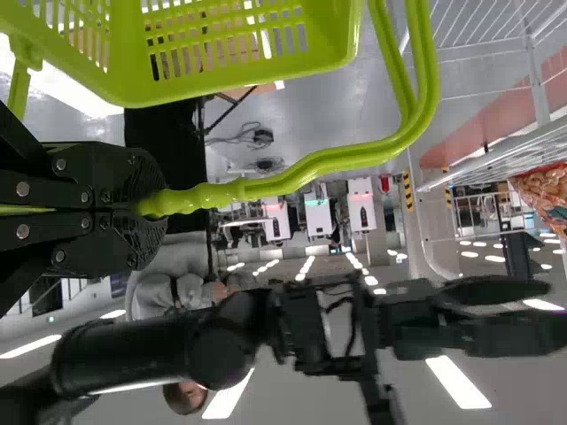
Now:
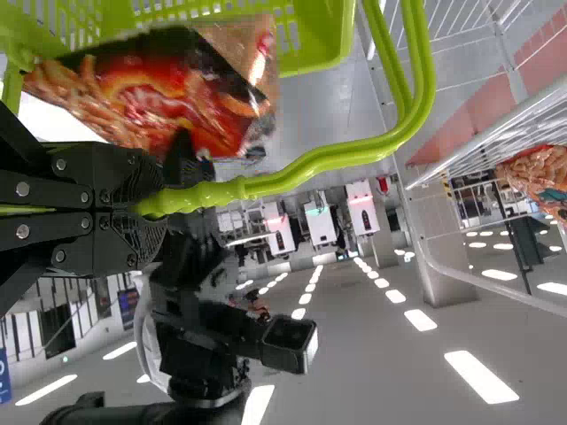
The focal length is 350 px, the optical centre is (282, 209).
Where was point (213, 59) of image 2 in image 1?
moved
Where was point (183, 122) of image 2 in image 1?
moved
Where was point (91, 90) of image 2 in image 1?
moved
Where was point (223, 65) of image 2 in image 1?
moved
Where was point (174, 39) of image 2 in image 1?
moved
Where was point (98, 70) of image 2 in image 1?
moved
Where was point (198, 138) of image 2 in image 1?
moved
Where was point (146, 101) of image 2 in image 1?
moved
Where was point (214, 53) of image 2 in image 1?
moved
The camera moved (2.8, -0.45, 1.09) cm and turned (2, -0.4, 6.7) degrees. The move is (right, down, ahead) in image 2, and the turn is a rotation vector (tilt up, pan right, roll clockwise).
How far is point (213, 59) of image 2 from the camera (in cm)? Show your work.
In image 1: it moved, so can't triangulate
Depth ≈ 23.6 cm
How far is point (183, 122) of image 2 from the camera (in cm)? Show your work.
In image 1: it moved, so can't triangulate
Depth ≈ 26.4 cm
